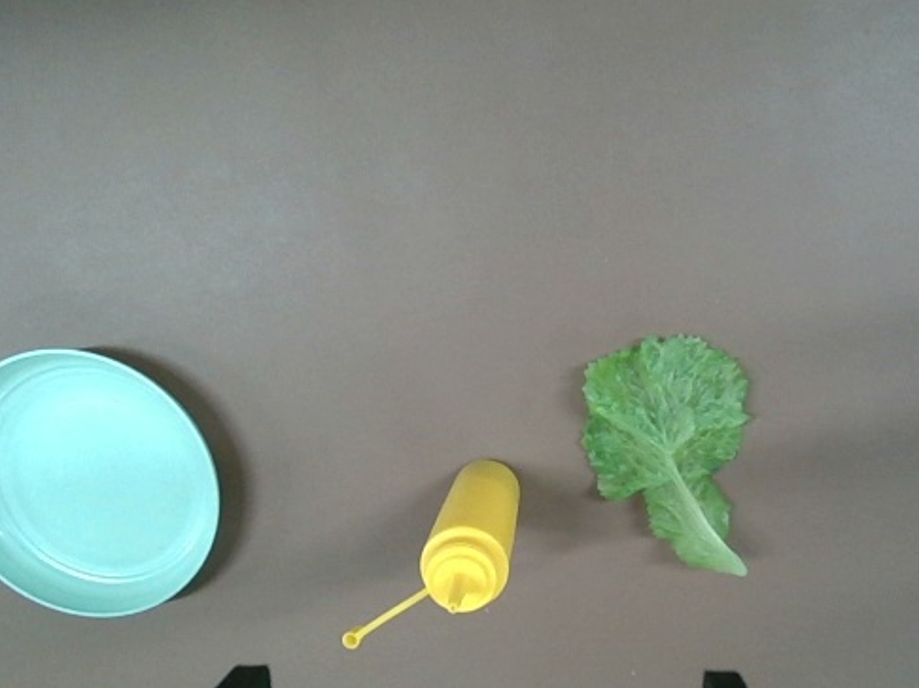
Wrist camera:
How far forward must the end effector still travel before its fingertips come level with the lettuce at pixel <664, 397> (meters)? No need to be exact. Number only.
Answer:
0.33
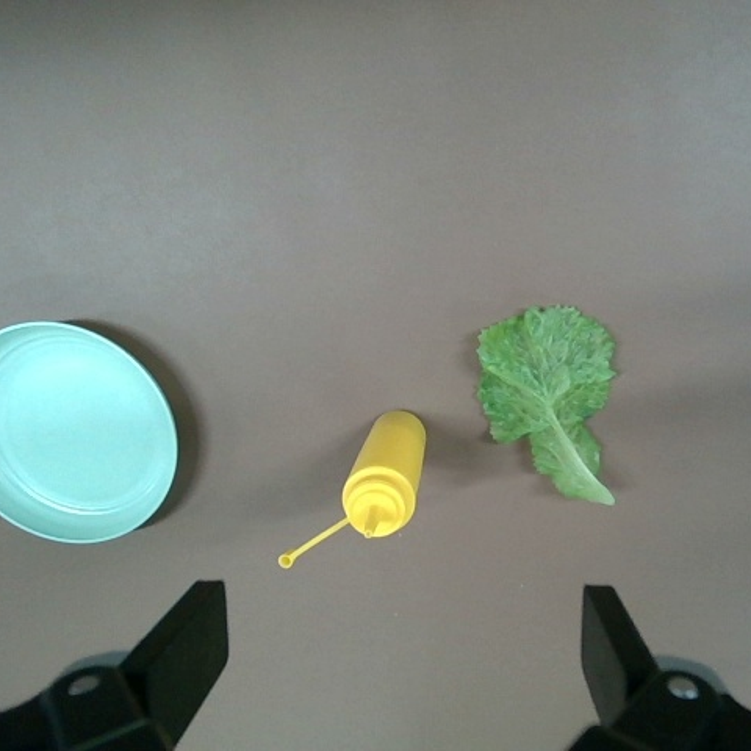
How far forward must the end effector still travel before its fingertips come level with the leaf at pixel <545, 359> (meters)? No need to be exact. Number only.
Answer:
0.33
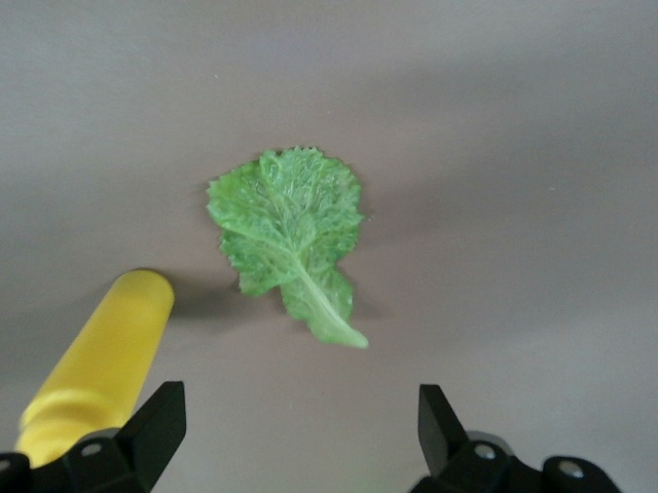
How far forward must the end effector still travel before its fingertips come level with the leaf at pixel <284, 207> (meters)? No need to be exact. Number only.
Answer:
0.14
